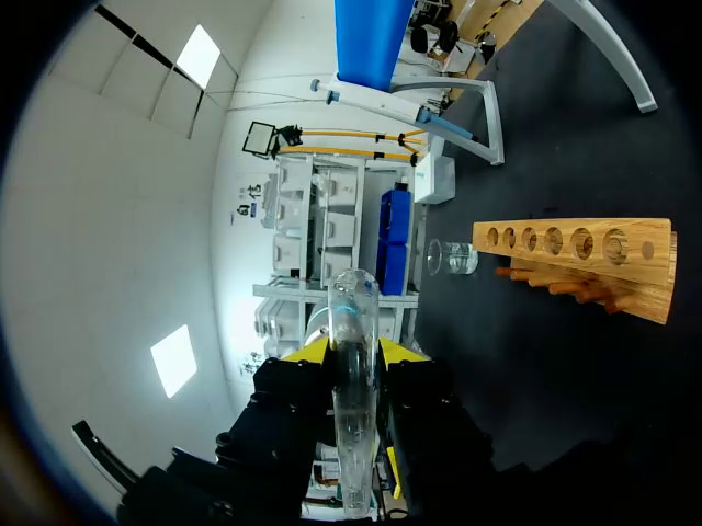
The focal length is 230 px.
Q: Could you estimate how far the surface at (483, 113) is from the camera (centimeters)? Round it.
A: Around 33 centimeters
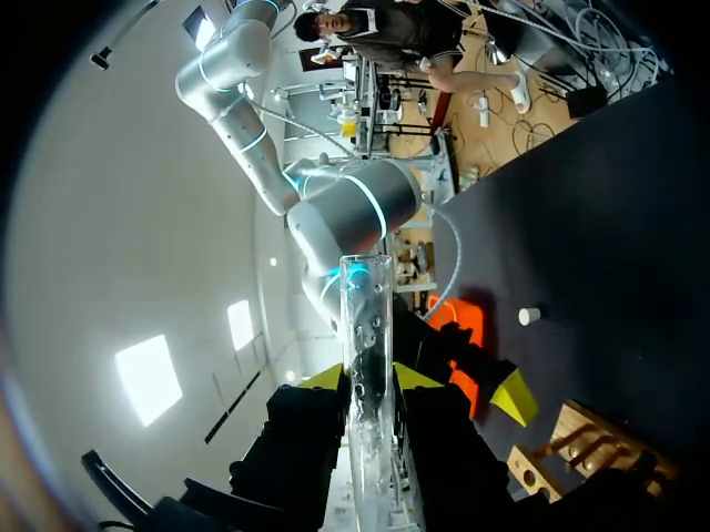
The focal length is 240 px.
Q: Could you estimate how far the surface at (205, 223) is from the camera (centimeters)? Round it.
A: Around 223 centimeters
